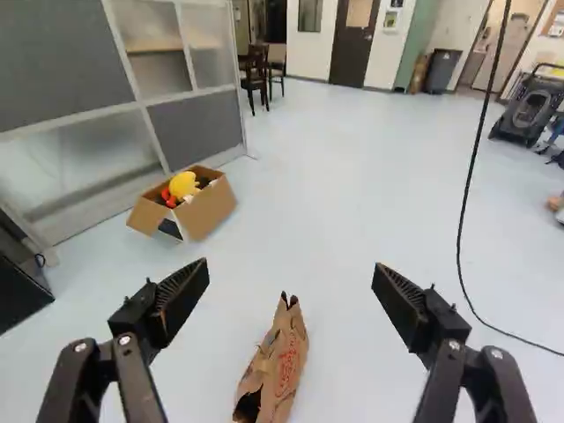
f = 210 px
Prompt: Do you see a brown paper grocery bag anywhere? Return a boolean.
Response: true

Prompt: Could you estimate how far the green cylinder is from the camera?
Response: I can't find the green cylinder in this picture.

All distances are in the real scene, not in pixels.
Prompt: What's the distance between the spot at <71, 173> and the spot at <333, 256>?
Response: My estimate is 5.6 feet.

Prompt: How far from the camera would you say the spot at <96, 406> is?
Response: About 0.3 feet from the camera.

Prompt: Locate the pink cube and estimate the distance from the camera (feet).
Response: The camera can't see the pink cube from here.

